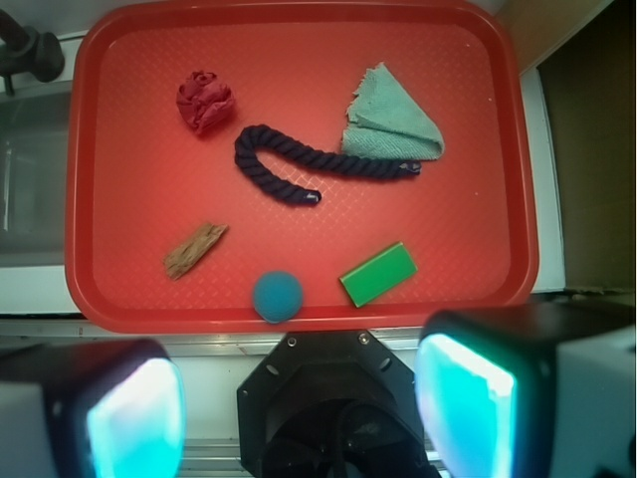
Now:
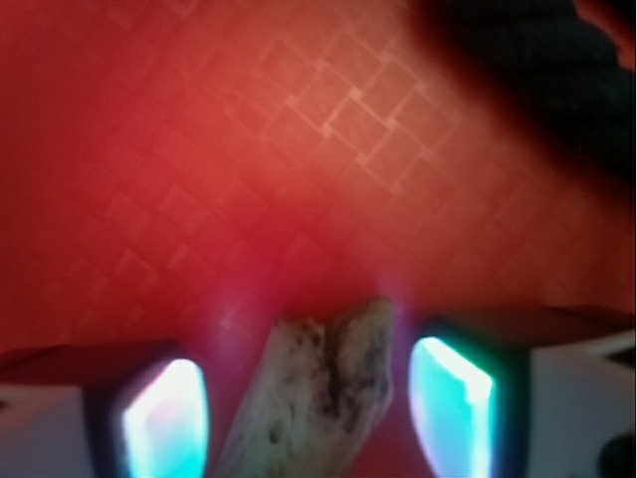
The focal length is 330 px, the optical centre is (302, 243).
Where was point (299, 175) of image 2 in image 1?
[209, 196]
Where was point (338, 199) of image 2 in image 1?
[216, 202]
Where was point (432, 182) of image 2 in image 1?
[236, 200]
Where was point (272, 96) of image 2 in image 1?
[205, 180]
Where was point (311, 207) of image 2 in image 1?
[210, 203]
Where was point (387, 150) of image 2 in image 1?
[227, 193]
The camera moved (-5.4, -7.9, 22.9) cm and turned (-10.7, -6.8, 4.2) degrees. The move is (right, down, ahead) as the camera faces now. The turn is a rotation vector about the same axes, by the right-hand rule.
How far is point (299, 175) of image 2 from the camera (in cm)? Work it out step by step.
Match in image 1: (209, 196)
Lens distortion: small
Corrected for the turn = (209, 196) rotated by (10.7, 6.8, -4.2) degrees = (242, 139)
Shift in x = 242 − 299 = -57 px
Pixels from centre = 242 − 302 = -60 px
Depth = (focal length × move right − pixels from centre × move ahead) / shift = (330 × (-5.4) − (-60) × 22.9) / (-57) = (-1782 − (-1374)) / (-57) = -408 / (-57) = 7.2 cm
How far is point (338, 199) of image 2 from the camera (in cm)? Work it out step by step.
Match in image 1: (216, 202)
Lens distortion: small
Corrected for the turn = (216, 202) rotated by (10.7, 6.8, -4.2) degrees = (249, 144)
Shift in x = 249 − 338 = -89 px
Pixels from centre = 249 − 302 = -53 px
Depth = (focal length × move right − pixels from centre × move ahead) / shift = (330 × (-5.4) − (-53) × 22.9) / (-89) = (-1782 − (-1213.7)) / (-89) = -568.3 / (-89) = 6.4 cm
